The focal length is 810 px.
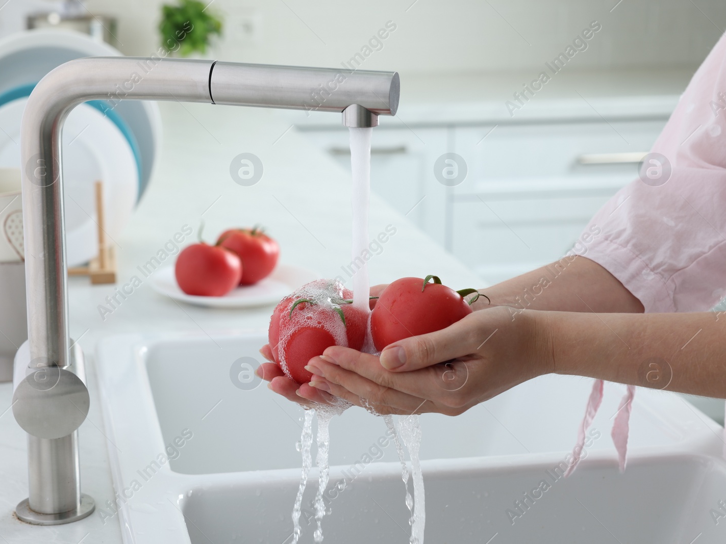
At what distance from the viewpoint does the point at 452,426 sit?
105 centimetres

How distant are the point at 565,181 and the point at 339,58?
3.34ft

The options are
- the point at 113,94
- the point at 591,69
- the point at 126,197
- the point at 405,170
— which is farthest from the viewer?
the point at 591,69

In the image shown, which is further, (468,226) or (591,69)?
(591,69)

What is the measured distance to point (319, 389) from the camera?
2.13 ft

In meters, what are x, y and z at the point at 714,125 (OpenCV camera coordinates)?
(0.35, -0.15, 0.81)

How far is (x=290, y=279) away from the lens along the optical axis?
1258 mm

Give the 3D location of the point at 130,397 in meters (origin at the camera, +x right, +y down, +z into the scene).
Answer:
(-0.25, 0.13, 0.86)

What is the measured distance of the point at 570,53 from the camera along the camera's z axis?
11.2 feet

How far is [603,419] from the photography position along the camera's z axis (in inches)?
37.8

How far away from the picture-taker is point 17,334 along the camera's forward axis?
0.89 m

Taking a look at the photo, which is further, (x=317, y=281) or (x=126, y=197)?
(x=126, y=197)

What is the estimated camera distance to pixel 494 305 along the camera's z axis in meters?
0.84

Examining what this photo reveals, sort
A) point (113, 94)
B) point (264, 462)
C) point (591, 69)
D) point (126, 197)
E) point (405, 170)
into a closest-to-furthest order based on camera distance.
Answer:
point (113, 94) < point (264, 462) < point (126, 197) < point (405, 170) < point (591, 69)

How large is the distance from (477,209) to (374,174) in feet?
1.24

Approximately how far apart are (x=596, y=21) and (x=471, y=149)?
3.67ft

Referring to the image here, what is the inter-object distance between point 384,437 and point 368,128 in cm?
56

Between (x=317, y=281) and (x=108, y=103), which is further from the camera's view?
(x=108, y=103)

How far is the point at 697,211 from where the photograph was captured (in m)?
0.80

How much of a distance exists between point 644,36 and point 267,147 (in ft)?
6.66

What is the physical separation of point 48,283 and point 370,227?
96cm

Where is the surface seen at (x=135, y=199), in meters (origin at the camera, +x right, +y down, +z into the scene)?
(-0.39, -0.12, 1.37)

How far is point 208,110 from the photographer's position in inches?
105
